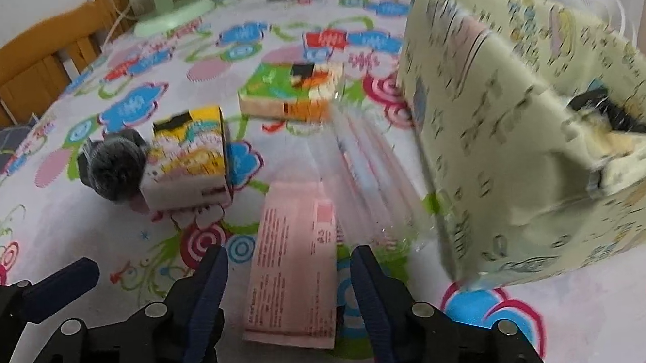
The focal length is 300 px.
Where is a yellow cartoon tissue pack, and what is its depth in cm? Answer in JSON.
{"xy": [189, 158], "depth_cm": 17.0}
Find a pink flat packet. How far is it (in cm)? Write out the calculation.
Location: (296, 272)
Opposite edges: (251, 260), (336, 267)
Size in the image = sqrt((336 - 251)**2 + (267 - 260)**2) = 85 px
Real size ~ 4.0 cm
Distance = focal length * real size / size in the image = 300 * 4.0 / 85 = 14.1 cm
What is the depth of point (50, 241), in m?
0.175
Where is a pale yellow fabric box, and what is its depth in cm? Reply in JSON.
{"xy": [524, 146], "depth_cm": 6.3}
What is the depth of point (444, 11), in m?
0.105
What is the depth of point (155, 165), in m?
0.170
